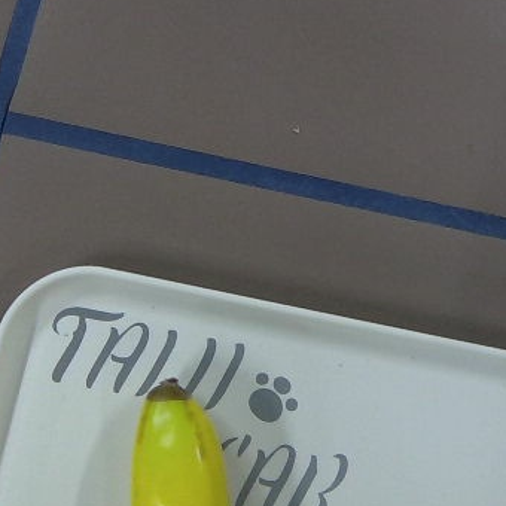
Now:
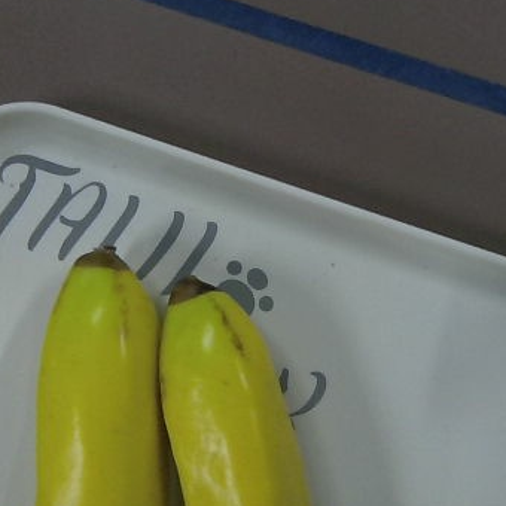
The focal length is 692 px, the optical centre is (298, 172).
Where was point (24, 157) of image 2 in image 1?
[74, 309]
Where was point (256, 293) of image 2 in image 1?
[282, 397]
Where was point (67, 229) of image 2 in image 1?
[119, 366]
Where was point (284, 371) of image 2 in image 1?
[313, 457]
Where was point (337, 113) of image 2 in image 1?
[327, 242]
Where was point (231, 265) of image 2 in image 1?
[259, 377]
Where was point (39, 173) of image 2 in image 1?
[89, 321]
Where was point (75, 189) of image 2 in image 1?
[121, 331]
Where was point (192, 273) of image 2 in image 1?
[229, 387]
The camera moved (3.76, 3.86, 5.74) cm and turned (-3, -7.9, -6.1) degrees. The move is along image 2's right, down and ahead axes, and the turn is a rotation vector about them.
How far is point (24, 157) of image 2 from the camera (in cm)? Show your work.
Match in image 1: (74, 309)
Lens distortion: small
With the camera's turn undone = (74, 309) rotated by (3, 7.9, 6.1) degrees = (166, 249)
Parallax in x = 166 - 24 = 142 px
Pixels from centre = 166 - 298 = -132 px
Depth = (focal length * move right - pixels from centre * move ahead) / parallax = (692 * 3.76 - (-132) * 5.74) / 142 = (2601.92 - (-757.68)) / 142 = 3359.6 / 142 = 23.7 cm
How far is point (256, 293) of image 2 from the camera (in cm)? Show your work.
Match in image 1: (282, 397)
Lens distortion: small
With the camera's turn undone = (282, 397) rotated by (3, 7.9, 6.1) degrees = (355, 361)
Parallax in x = 355 - 256 = 99 px
Pixels from centre = 355 - 298 = 57 px
Depth = (focal length * move right - pixels from centre * move ahead) / parallax = (692 * 3.76 - 57 * 5.74) / 99 = (2601.92 - 327.18) / 99 = 2274.74 / 99 = 23.0 cm
